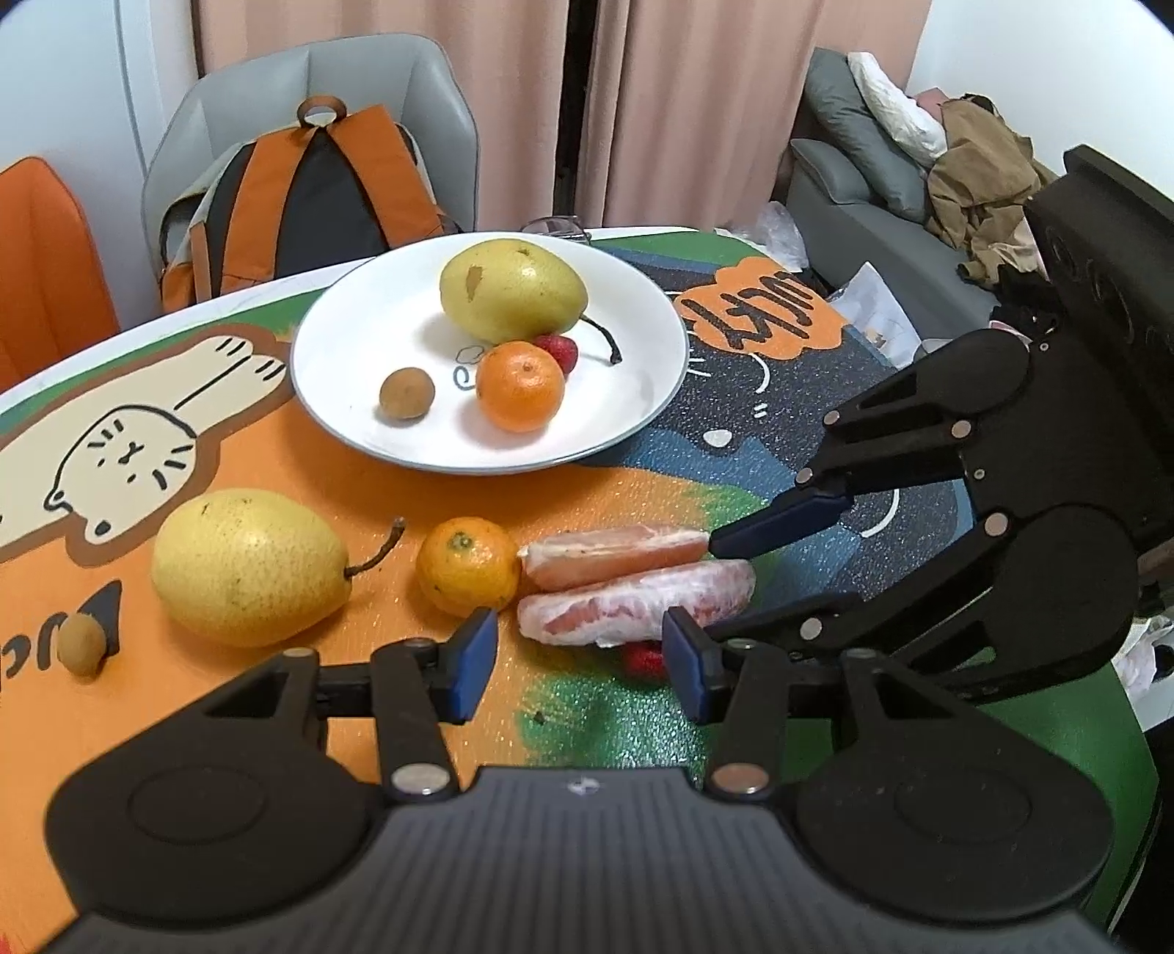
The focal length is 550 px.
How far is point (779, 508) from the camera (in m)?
0.189
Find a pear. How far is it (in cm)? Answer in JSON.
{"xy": [246, 568], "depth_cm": 15.9}
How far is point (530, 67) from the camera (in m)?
1.123
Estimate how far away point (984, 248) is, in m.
1.312
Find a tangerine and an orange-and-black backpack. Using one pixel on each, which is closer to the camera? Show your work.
Tangerine: pixel (519, 379), depth ≈ 24.4 cm
Orange-and-black backpack: pixel (303, 197), depth ≈ 50.2 cm
Comparison: 24.4 < 50.2
Closer to the camera: tangerine
